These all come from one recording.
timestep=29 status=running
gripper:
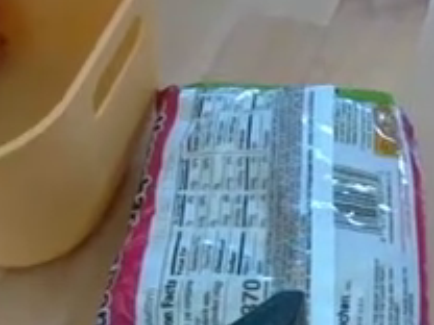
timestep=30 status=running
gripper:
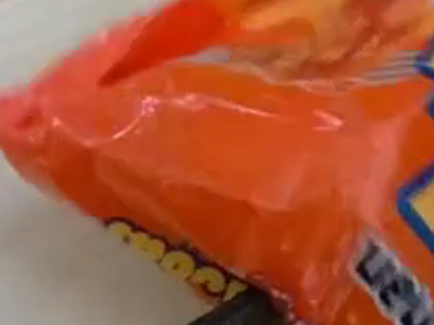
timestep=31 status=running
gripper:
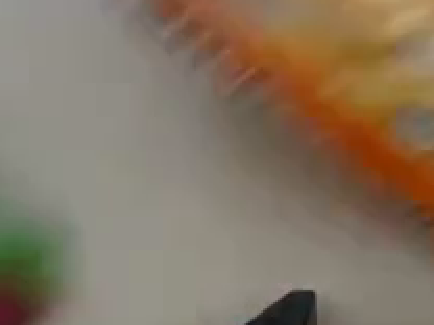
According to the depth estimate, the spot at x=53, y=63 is 13 cm from the camera.
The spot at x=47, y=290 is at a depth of 12 cm.
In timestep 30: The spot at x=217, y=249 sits 11 cm from the camera.
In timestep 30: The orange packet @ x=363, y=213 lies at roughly 11 cm from the camera.
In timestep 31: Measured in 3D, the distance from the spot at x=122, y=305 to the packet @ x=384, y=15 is 6 cm.
